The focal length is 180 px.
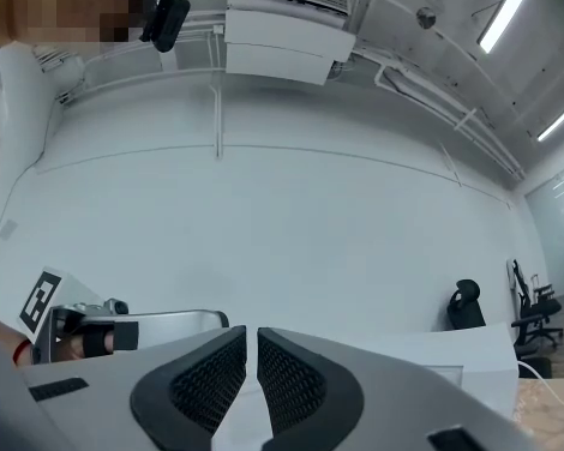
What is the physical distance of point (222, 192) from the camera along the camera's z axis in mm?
965

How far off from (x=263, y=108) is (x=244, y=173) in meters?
0.72

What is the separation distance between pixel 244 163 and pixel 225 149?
0.17 meters

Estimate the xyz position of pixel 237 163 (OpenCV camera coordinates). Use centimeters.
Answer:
(-26.7, -38.2, 106.4)

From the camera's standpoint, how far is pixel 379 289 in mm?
963

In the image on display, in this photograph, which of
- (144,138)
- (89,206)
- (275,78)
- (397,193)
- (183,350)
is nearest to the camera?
(183,350)

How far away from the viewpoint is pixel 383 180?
132.2cm

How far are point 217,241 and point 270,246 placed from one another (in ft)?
0.87

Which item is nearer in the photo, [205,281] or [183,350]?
[183,350]

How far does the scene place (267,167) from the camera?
1103 mm

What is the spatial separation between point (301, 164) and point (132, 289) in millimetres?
1204

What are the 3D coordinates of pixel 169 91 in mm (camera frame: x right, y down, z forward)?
(-947, -1232, 1246)

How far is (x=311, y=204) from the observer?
1066 millimetres

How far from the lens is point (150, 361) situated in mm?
50

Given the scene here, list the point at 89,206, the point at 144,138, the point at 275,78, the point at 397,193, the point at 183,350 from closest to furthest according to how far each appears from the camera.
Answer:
the point at 183,350, the point at 89,206, the point at 144,138, the point at 397,193, the point at 275,78

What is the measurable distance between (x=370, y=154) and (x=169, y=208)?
1513 mm

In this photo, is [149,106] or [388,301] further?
[149,106]

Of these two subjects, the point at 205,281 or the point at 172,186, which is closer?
the point at 205,281

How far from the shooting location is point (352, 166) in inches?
50.84

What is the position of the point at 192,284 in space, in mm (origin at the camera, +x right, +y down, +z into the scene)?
(-406, 273, 740)

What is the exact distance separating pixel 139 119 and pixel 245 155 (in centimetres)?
95.0

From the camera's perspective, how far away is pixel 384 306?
36.67 inches

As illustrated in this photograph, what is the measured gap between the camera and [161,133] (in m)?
1.04
